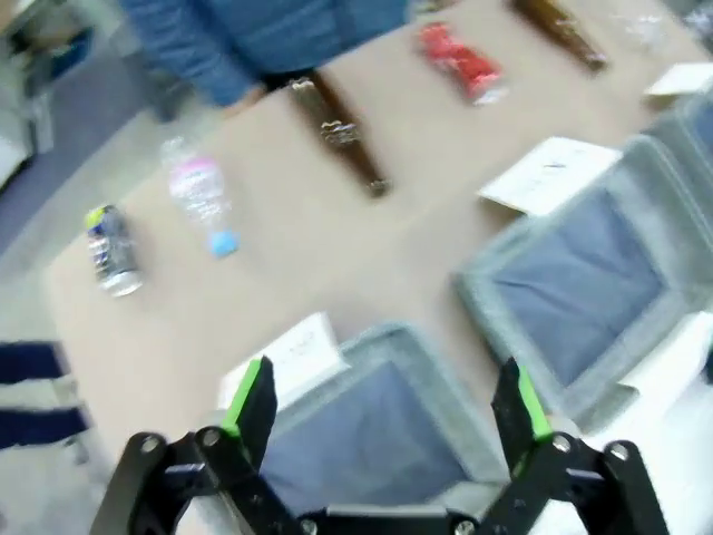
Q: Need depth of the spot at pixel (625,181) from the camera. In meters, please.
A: Approximately 0.414 meters.
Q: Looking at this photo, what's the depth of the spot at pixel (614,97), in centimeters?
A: Looks like 43.0 centimeters.
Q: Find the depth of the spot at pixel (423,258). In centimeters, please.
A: Its depth is about 42.9 centimeters.
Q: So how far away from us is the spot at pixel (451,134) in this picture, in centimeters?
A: That's 44.1 centimeters.
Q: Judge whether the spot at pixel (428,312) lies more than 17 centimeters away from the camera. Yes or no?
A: yes
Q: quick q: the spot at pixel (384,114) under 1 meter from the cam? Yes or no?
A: yes
